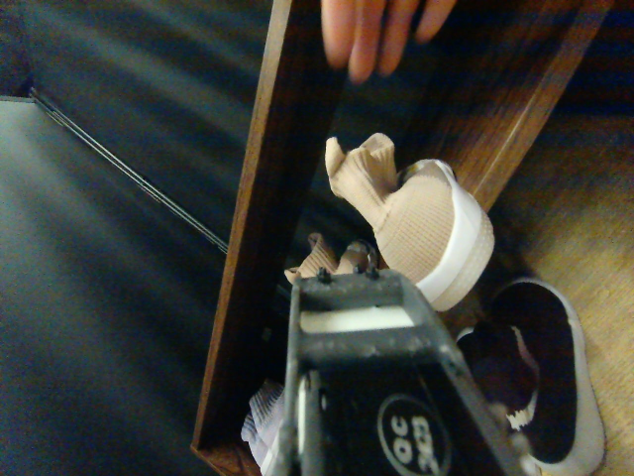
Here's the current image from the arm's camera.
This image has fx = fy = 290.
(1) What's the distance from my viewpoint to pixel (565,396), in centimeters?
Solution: Looks like 17.1 centimeters.
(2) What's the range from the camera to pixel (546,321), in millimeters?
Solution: Pixel (546,321) sits about 201 millimeters away.
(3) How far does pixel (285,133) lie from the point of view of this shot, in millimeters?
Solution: Close to 217 millimeters.
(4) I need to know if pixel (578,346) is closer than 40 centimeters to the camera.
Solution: Yes
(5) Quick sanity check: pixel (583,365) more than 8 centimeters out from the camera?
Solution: Yes
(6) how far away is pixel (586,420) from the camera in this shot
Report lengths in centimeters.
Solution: 15.8 centimeters, roughly.
